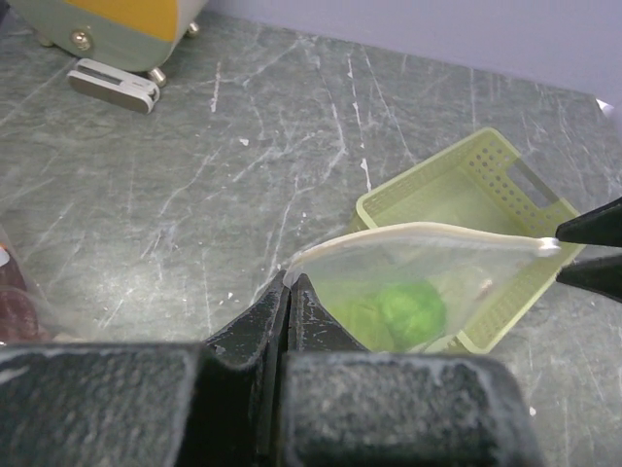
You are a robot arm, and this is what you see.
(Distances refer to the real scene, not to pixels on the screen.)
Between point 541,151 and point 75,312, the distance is thirty-one inches.
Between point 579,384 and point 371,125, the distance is eighteen inches.
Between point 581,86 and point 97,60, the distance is thirty-seven inches.
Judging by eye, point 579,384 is nineteen inches from the camera.
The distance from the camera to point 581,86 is thirty-two inches.
